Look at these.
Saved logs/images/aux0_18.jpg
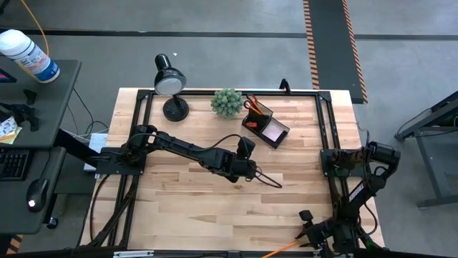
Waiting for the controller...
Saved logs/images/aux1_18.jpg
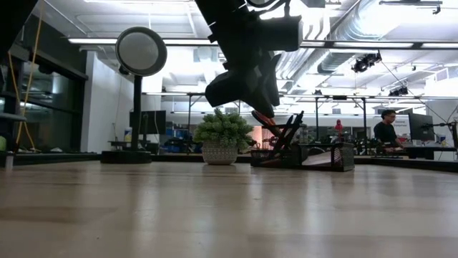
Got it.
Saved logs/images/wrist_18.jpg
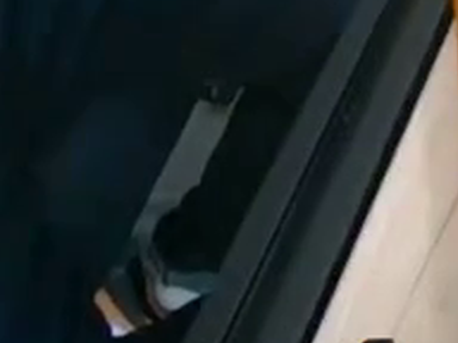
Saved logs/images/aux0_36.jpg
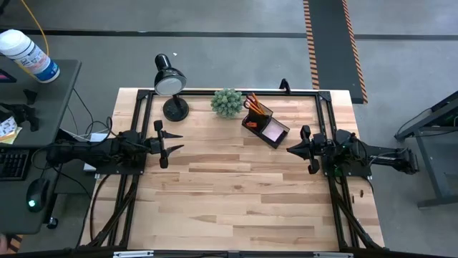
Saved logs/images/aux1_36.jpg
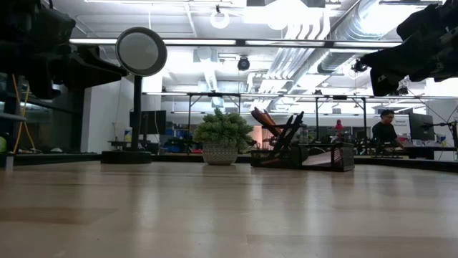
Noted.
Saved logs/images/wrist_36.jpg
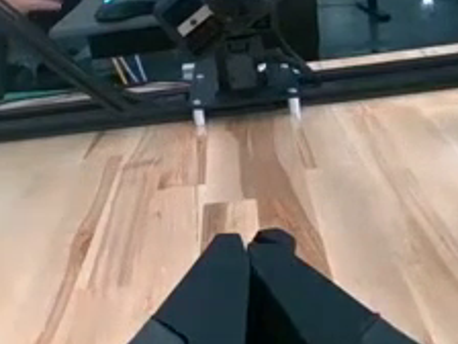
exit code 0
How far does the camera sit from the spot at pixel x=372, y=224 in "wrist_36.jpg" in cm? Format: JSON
{"estimate_cm": 48.5}
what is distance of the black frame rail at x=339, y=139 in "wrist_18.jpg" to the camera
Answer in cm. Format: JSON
{"estimate_cm": 14.4}
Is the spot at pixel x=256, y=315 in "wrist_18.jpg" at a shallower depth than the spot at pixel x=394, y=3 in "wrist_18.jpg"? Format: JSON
{"estimate": true}
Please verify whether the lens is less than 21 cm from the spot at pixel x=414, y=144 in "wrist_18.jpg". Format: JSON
{"estimate": true}
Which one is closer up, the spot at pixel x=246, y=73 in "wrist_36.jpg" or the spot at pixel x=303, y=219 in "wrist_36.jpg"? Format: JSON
{"estimate": "spot at pixel x=303, y=219 in \"wrist_36.jpg\""}
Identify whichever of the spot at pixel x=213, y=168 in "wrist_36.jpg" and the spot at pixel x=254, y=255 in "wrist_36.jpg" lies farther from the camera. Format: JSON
{"estimate": "spot at pixel x=213, y=168 in \"wrist_36.jpg\""}
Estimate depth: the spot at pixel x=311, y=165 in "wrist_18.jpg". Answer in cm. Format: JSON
{"estimate_cm": 14.2}
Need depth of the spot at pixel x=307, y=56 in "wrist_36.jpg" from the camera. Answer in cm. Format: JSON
{"estimate_cm": 109.4}
